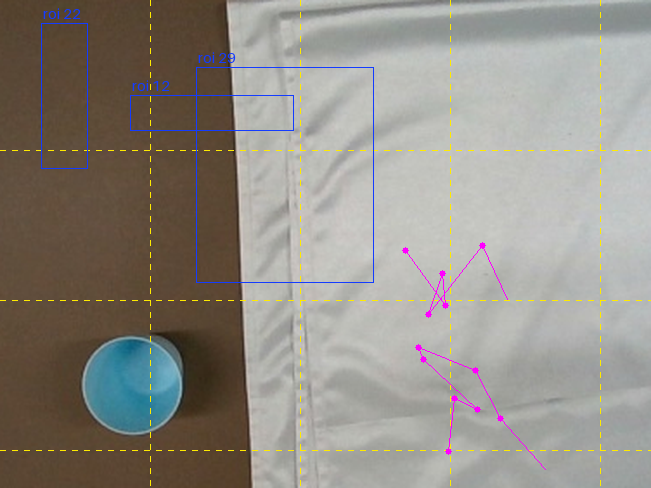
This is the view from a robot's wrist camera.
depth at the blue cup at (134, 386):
22.4 inches.
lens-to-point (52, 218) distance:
22.5 inches.
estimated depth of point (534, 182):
23.7 inches.
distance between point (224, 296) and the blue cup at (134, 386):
4.4 inches.
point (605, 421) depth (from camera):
24.1 inches.
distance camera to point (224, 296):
23.0 inches.
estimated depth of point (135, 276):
22.7 inches.
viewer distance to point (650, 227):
24.1 inches.
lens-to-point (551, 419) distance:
23.9 inches.
